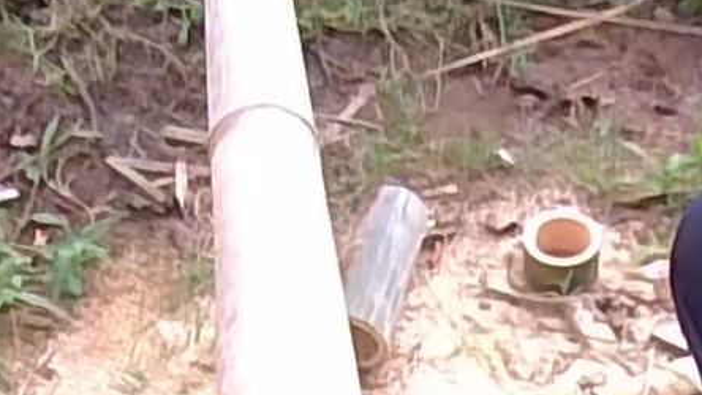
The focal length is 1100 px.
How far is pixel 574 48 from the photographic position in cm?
115.2

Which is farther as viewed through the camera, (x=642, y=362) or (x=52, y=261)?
(x=52, y=261)

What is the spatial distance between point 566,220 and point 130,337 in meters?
0.369

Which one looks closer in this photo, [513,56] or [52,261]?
[52,261]

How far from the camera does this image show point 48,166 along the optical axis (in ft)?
3.531

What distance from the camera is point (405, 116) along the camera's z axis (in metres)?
1.093

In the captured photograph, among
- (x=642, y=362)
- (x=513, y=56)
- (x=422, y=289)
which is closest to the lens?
(x=642, y=362)

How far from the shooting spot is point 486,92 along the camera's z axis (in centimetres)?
112.4

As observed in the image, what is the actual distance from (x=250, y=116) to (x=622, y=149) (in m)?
0.413

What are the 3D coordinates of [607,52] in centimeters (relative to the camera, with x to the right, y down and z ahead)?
(26.8, -15.0, 114.8)

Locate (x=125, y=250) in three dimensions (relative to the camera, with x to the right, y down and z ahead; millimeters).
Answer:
(-202, 48, 990)

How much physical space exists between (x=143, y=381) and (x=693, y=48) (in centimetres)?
64.7

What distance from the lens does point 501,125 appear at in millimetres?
1065

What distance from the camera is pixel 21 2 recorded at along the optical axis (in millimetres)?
1236

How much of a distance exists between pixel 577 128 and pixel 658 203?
135 millimetres

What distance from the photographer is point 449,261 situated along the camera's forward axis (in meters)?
0.931

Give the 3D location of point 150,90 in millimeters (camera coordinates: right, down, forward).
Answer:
(-204, -108, 1139)

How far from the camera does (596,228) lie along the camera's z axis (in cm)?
91.5

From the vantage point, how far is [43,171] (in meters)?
1.073

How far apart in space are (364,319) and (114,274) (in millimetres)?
266

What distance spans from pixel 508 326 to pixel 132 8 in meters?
0.598

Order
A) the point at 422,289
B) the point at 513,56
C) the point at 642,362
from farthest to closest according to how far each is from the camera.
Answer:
the point at 513,56 > the point at 422,289 > the point at 642,362

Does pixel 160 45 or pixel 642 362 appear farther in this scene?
pixel 160 45
